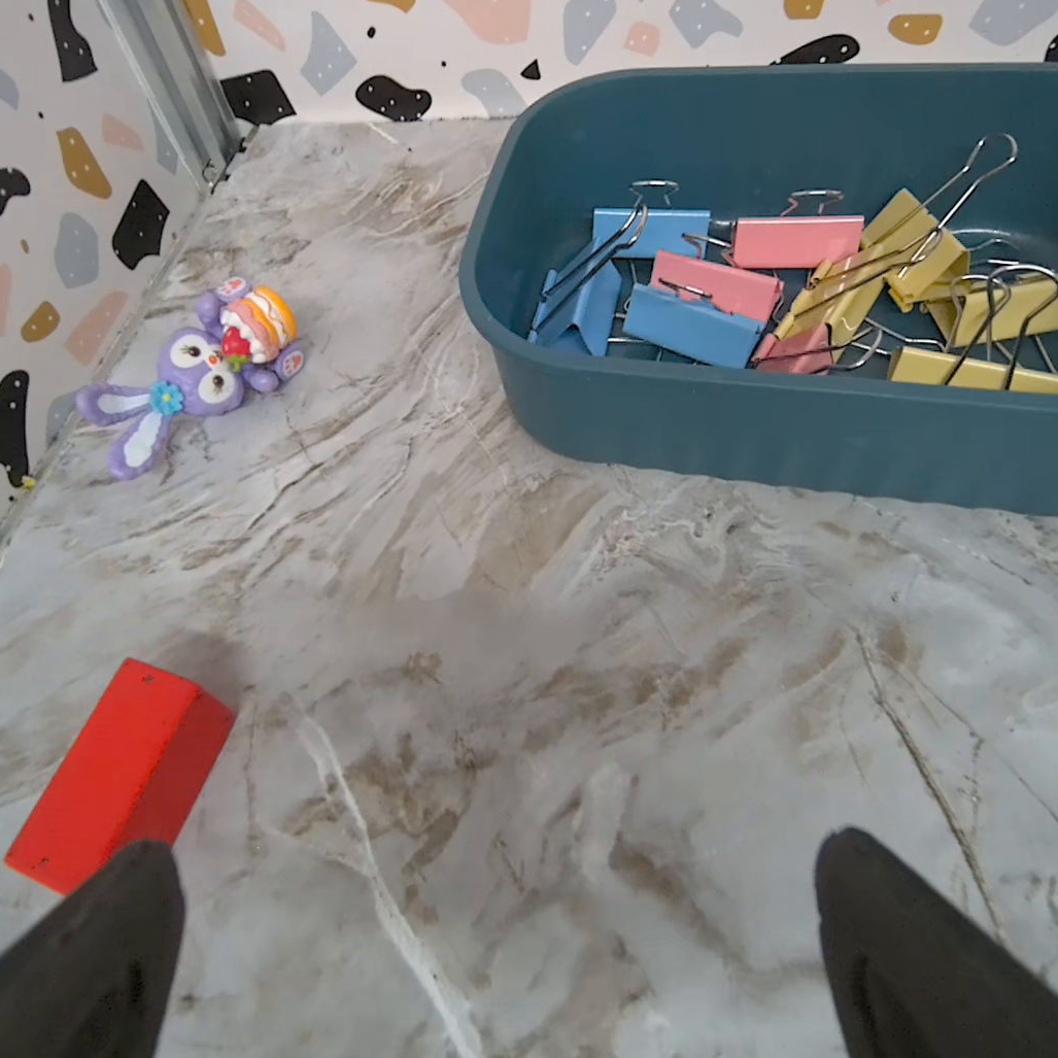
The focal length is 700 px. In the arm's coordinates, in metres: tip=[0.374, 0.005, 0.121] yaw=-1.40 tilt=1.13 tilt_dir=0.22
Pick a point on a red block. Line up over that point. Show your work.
Red block: pixel (128, 775)
Where the gripper would land: (548, 952)
Offset right in the picture ~ -0.115 m
Offset up in the picture ~ 0.039 m
Picture right, in the arm's axes = (cos(yaw), sin(yaw)) = (cos(-1.40), sin(-1.40)) = (0.170, -0.985)
Picture up, in the arm's axes = (-sin(yaw), cos(yaw)) = (0.985, 0.170)
Move = offset right * picture right + offset up * picture up = -0.115 * (0.170, -0.985) + 0.039 * (0.985, 0.170) = (0.019, 0.120) m
Goal = tip + move = (0.374, 0.005) + (0.019, 0.120) = (0.393, 0.125) m
Distance to move = sqrt(0.019**2 + 0.120**2) = 0.121 m
Lined up before moving (within 0.02 m)? 0.121 >= 0.02, so no
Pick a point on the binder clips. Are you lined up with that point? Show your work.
Binder clips: pixel (804, 292)
Where the gripper would land: (548, 952)
Offset right in the picture ~ 0.121 m
Offset up in the picture ~ 0.218 m
Picture right, in the arm's axes = (cos(yaw), sin(yaw)) = (cos(-1.40), sin(-1.40)) = (0.170, -0.985)
Picture up, in the arm's axes = (-sin(yaw), cos(yaw)) = (0.985, 0.170)
Move = offset right * picture right + offset up * picture up = 0.121 * (0.170, -0.985) + 0.218 * (0.985, 0.170) = (0.235, -0.082) m
Goal = tip + move = (0.374, 0.005) + (0.235, -0.082) = (0.609, -0.077) m
Distance to move = sqrt(0.235**2 + (-0.082)**2) = 0.249 m
Lined up (within 0.02 m)? 0.249 >= 0.02, so no
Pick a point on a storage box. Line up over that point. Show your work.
Storage box: pixel (899, 466)
Where the gripper would land: (548, 952)
Offset right in the picture ~ 0.121 m
Offset up in the picture ~ 0.118 m
Picture right, in the arm's axes = (cos(yaw), sin(yaw)) = (cos(-1.40), sin(-1.40)) = (0.170, -0.985)
Picture up, in the arm's axes = (-sin(yaw), cos(yaw)) = (0.985, 0.170)
Move = offset right * picture right + offset up * picture up = 0.121 * (0.170, -0.985) + 0.118 * (0.985, 0.170) = (0.137, -0.099) m
Goal = tip + move = (0.374, 0.005) + (0.137, -0.099) = (0.511, -0.094) m
Distance to move = sqrt(0.137**2 + (-0.099)**2) = 0.169 m
Lined up before moving (within 0.02 m)? 0.169 >= 0.02, so no
